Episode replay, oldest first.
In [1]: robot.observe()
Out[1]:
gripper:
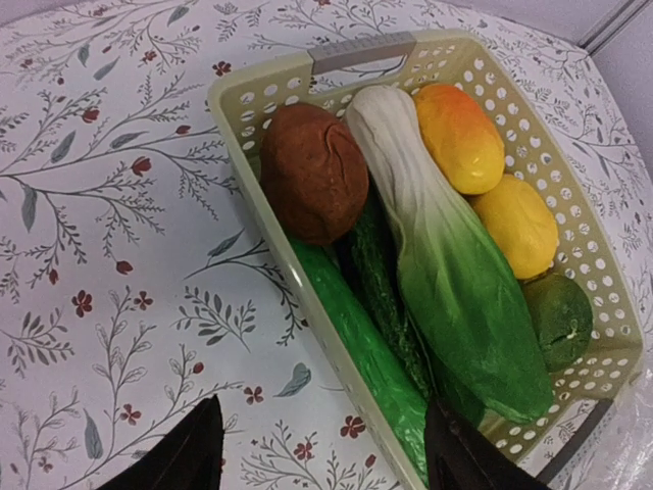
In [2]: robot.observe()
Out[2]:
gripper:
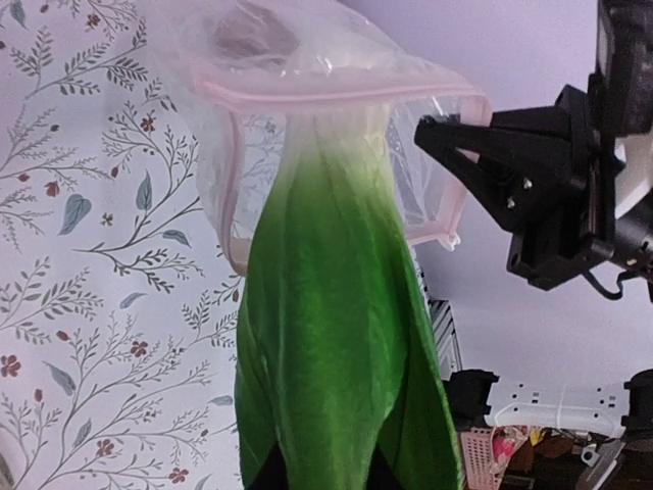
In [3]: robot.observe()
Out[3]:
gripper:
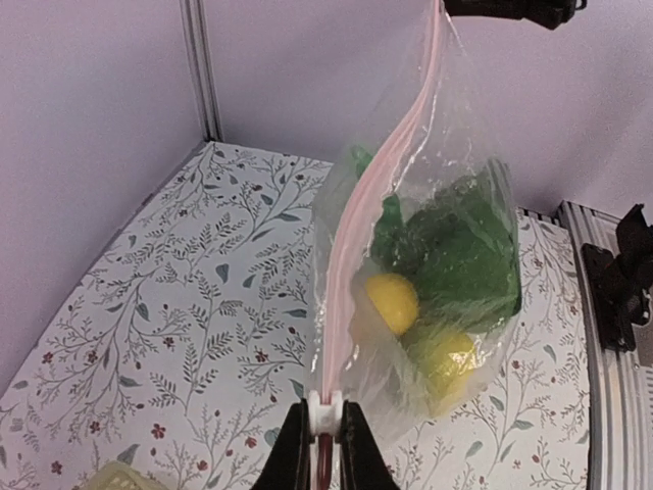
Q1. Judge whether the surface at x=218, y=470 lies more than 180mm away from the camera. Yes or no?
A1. Yes

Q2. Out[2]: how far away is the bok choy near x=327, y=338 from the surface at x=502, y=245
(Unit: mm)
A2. 566

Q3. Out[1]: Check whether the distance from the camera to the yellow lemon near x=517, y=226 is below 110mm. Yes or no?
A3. No

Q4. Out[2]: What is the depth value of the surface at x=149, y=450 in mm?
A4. 227

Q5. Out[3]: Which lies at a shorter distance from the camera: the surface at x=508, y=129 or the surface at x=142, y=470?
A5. surface at x=142, y=470

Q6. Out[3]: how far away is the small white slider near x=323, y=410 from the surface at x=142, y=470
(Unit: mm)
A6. 320

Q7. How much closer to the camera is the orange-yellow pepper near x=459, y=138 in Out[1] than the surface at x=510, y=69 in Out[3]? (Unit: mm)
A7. 241

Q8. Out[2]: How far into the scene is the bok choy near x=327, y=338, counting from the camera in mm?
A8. 70

